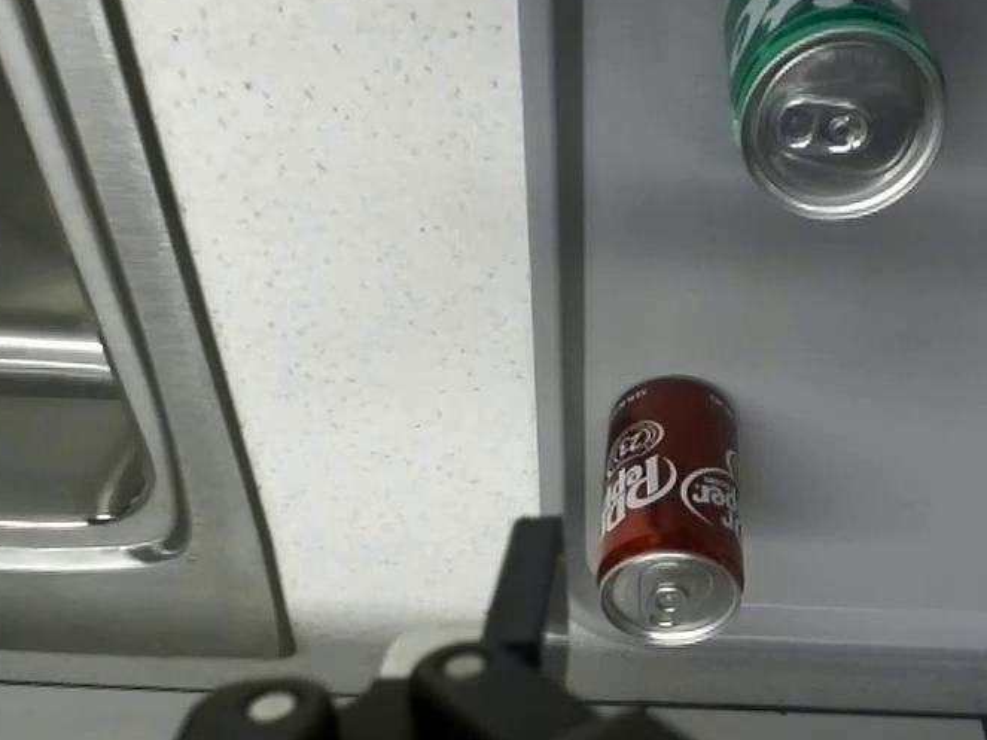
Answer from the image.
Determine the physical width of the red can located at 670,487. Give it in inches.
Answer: 2.1 inches
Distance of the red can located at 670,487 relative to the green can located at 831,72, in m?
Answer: 0.185 meters
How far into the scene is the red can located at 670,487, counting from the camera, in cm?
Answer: 41.8 centimeters
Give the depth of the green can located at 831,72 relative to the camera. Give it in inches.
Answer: 10.9 inches
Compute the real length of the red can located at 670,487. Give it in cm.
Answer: 11.4 centimeters
